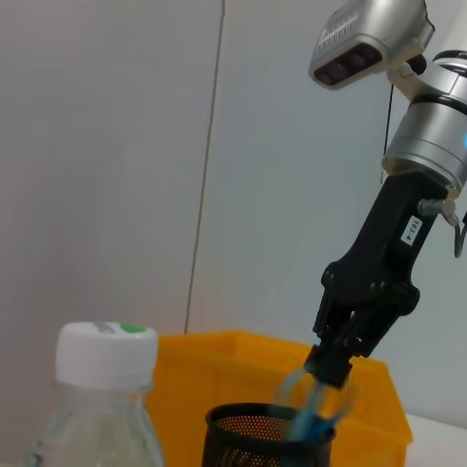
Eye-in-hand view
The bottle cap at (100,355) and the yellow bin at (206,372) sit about 319 millimetres from each other.
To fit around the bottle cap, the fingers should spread 31 millimetres.
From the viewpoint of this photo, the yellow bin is 499 millimetres away.
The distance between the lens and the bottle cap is 190 millimetres.
